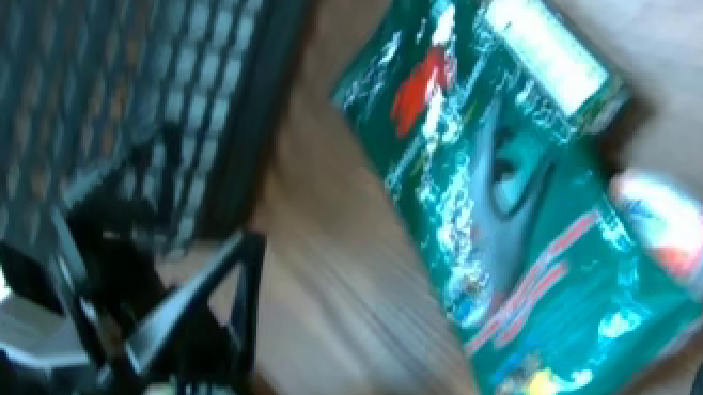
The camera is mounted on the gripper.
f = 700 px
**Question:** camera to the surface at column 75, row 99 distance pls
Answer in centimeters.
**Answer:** 49.2 centimeters

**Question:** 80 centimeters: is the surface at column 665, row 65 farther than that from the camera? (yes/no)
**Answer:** no

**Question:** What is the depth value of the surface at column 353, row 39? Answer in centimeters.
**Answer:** 53.7 centimeters

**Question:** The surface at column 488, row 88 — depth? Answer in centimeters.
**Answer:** 40.6 centimeters

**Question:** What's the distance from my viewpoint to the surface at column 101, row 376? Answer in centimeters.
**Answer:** 35.4 centimeters

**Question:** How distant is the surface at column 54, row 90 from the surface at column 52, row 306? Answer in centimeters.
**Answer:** 19.5 centimeters

